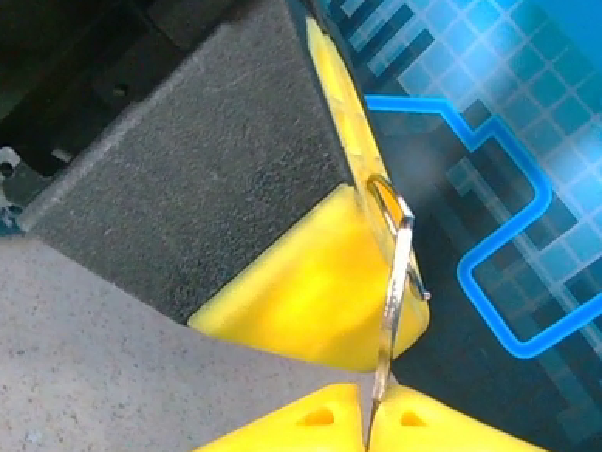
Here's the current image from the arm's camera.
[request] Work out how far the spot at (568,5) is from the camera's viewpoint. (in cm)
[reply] 59.8 cm
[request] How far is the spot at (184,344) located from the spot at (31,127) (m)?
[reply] 0.480 m
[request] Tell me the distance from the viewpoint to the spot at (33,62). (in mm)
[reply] 107 mm
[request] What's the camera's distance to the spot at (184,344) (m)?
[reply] 0.575 m
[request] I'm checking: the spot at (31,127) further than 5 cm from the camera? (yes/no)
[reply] Yes
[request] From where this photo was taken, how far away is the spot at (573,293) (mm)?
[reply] 614 mm
